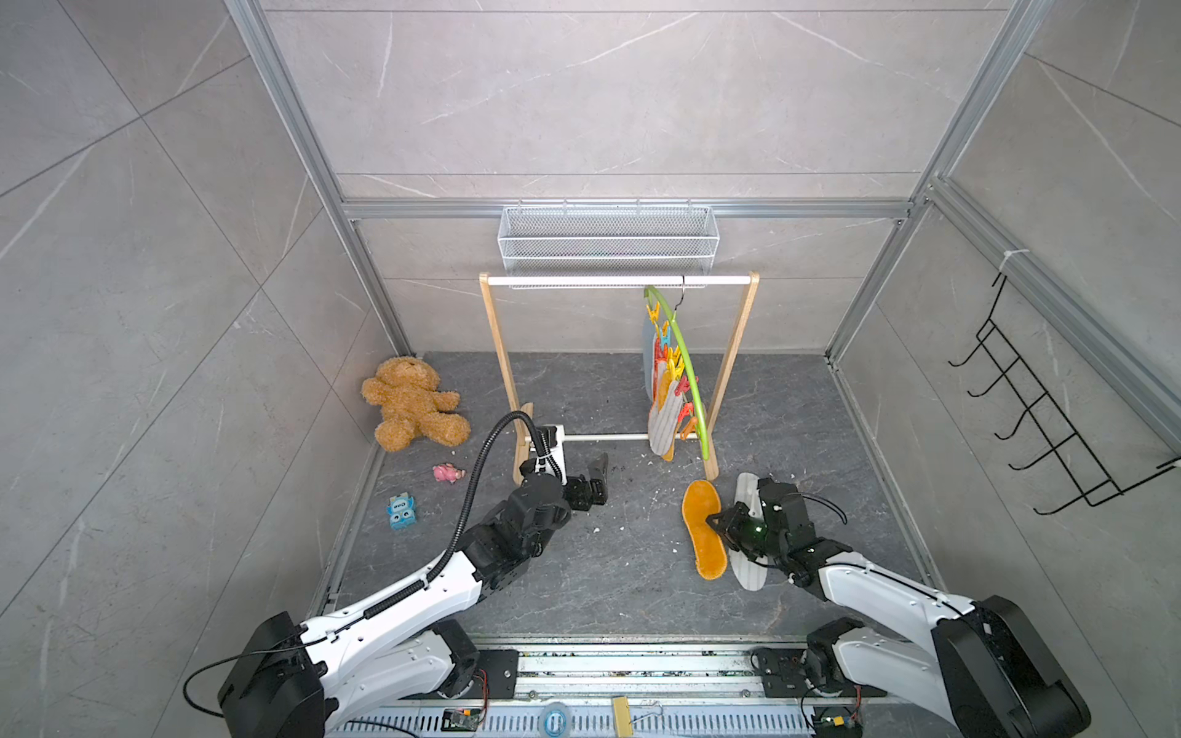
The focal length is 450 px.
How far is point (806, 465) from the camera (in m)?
1.018
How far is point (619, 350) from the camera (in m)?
1.249
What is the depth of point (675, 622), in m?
0.807
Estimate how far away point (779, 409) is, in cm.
112.5
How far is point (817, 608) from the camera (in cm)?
82.4
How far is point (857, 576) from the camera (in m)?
0.575
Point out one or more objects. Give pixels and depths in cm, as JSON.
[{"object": "small pink toy", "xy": [446, 472], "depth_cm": 96.5}, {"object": "brown teddy bear", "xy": [419, 409], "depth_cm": 102.5}, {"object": "small blue toy", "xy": [402, 507], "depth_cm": 92.8}]
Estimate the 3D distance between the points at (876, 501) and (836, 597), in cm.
45.3
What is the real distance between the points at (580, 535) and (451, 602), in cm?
42.4
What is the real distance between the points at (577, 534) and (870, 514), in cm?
61.5
